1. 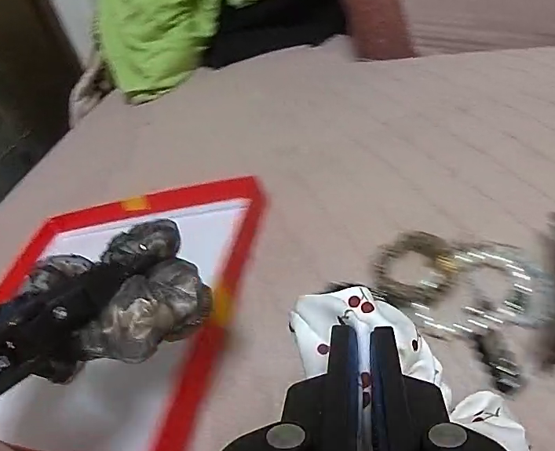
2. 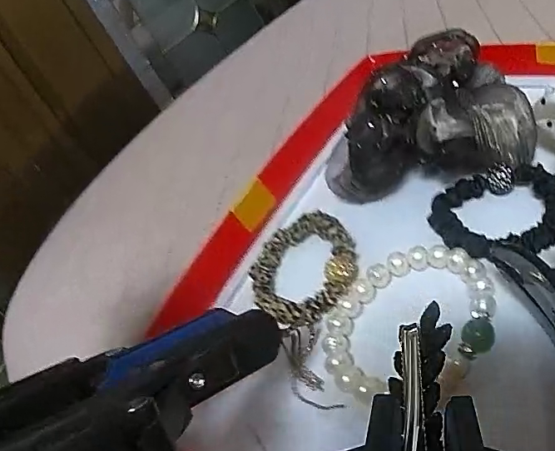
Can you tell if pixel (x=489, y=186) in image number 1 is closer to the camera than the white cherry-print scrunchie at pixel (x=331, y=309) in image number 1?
no
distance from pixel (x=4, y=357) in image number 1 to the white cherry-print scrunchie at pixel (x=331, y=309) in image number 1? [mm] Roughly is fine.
They're about 116 millimeters apart.
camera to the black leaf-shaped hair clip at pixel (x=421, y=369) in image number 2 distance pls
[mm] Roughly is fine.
Close to 128 millimeters.
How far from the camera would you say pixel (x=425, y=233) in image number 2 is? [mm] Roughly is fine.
Estimated at 216 millimeters.
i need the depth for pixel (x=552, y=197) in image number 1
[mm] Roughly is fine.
About 305 millimeters.
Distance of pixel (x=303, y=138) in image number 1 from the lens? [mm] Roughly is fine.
504 millimeters from the camera.
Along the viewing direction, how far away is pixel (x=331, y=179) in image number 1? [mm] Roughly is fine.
It's roughly 423 millimeters from the lens.
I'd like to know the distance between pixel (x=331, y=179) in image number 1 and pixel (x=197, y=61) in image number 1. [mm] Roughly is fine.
It's about 470 millimeters.
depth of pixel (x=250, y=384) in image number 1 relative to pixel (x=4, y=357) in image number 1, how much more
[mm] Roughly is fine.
Something like 134 millimeters.
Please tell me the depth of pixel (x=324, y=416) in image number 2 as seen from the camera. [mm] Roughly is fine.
It's roughly 180 millimeters from the lens.
